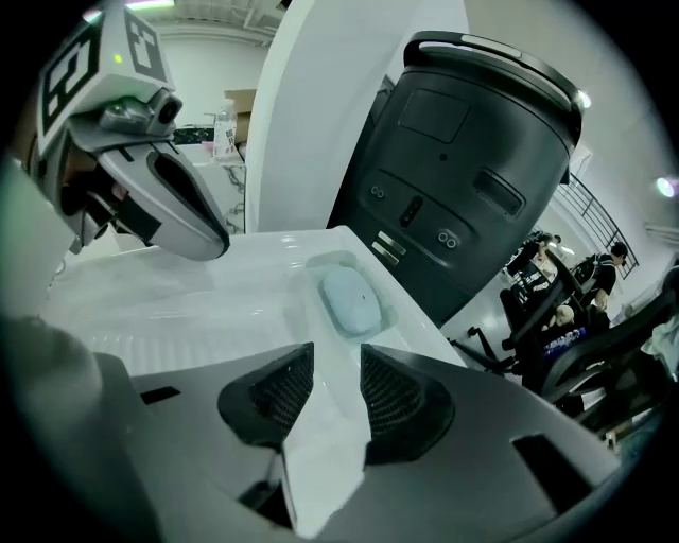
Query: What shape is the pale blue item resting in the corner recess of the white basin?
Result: A rounded oval
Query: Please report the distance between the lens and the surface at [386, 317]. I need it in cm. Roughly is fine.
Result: About 18cm.
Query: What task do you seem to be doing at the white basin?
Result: Picking up a bar of soap
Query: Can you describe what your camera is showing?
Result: A two-fingered gripper is over a white basin with a pale blue bar of soap in its corner recess, with another gripper on the left, a large dark container-like object behind, and people and black chairs in the background.
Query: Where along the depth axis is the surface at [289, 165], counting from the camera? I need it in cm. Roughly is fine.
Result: About 33cm.
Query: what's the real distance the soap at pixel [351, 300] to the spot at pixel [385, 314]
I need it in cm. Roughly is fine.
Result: About 5cm.
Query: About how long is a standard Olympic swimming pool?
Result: 50 metres
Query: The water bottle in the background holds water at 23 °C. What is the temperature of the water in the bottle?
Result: 23 °C
